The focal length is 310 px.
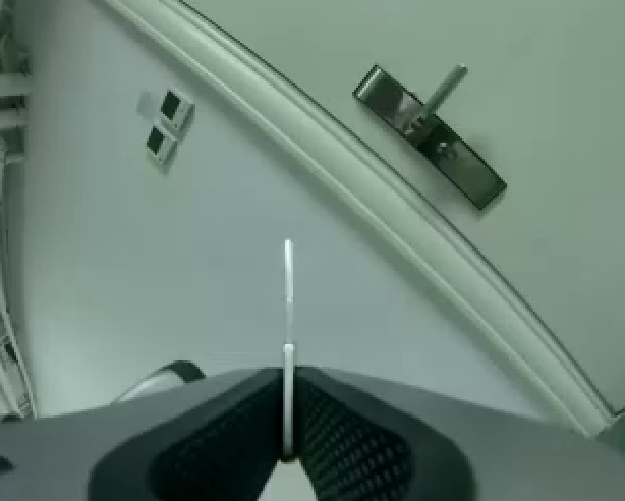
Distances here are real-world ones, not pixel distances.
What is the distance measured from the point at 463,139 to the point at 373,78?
19.4 centimetres

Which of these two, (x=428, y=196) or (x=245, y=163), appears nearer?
(x=428, y=196)

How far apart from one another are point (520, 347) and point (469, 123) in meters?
0.501

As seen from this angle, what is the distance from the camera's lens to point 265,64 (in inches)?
21.55

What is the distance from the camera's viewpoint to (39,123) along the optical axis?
84.4 centimetres

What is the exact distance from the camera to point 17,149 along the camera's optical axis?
3.084ft

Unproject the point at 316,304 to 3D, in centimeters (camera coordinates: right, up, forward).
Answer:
(1.0, -13.2, 74.7)

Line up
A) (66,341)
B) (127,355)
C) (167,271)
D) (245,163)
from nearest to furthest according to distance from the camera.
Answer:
(245,163)
(167,271)
(127,355)
(66,341)

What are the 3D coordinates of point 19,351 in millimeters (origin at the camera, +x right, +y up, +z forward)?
(-2785, -1051, 2194)

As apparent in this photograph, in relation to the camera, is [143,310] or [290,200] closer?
[290,200]

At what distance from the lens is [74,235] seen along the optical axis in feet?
3.314

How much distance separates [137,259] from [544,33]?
1.173m

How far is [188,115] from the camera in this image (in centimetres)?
64.4

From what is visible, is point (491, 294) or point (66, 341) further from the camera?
point (66, 341)

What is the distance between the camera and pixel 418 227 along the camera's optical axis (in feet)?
1.930

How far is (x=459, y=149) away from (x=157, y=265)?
86.8cm

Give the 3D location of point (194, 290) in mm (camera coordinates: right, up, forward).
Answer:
(-349, -122, 874)

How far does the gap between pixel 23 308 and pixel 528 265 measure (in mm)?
2712

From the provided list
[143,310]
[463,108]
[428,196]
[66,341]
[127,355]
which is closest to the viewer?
[463,108]

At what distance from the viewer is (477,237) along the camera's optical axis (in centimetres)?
57.1

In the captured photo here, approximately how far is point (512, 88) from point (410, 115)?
186mm

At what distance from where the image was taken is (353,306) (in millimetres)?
717

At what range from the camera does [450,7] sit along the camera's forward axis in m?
0.405
